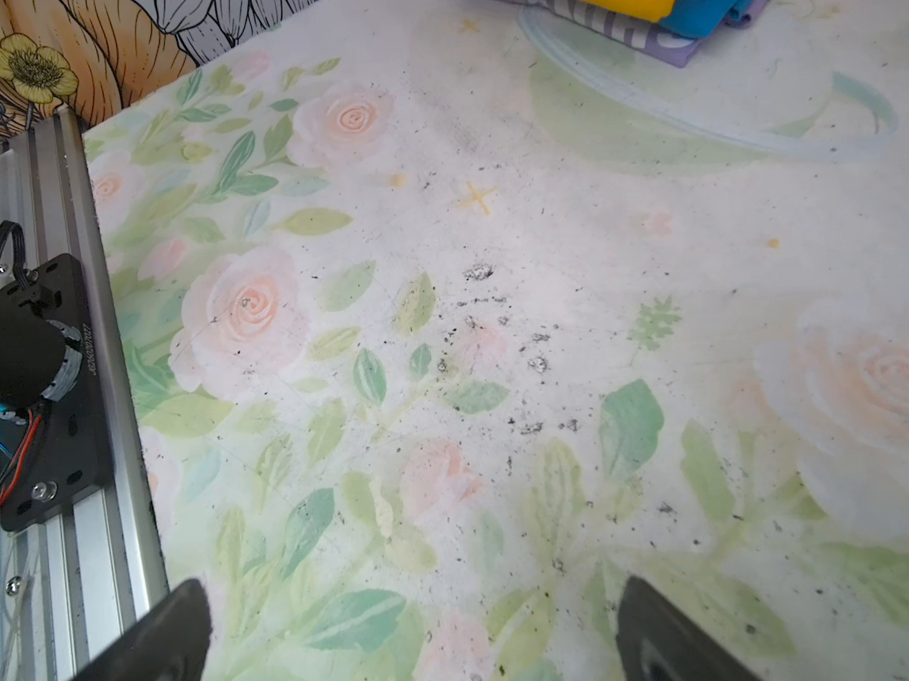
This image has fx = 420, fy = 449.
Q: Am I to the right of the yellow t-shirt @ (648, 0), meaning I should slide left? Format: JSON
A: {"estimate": false}
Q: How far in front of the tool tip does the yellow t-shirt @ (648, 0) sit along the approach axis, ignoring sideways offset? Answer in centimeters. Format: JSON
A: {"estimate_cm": 30.0}
